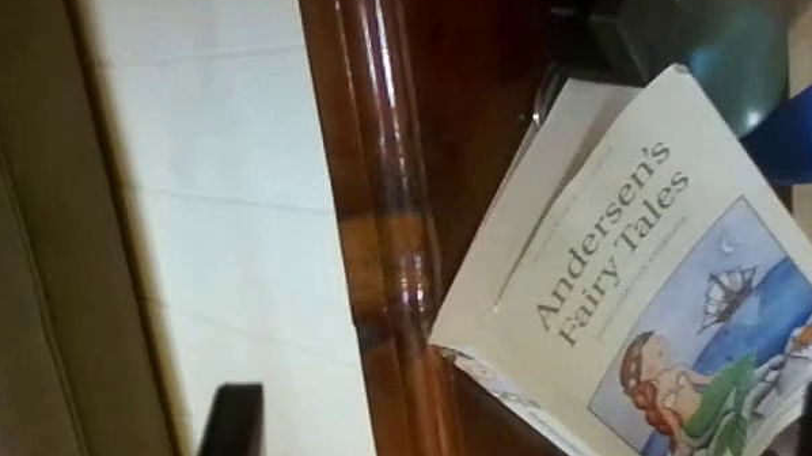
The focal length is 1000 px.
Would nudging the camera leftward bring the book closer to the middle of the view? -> no
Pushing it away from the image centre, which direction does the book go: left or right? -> right
